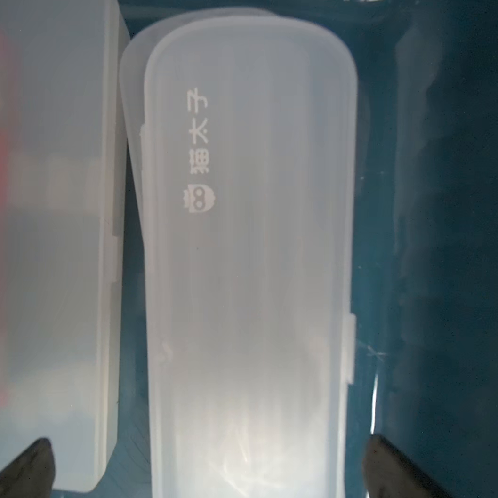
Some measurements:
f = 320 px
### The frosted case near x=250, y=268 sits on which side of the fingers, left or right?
Right

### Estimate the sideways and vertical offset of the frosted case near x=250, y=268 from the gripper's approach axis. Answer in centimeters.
1.5 cm to the right, then 3.0 cm up

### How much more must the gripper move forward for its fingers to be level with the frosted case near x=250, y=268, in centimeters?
4.8 cm

